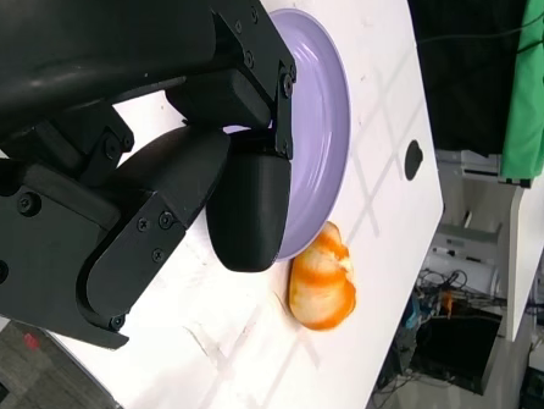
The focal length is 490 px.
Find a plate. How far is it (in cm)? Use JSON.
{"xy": [321, 93], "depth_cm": 46.4}
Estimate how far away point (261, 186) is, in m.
0.142
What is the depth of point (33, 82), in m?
0.066
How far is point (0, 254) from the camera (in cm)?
8.1
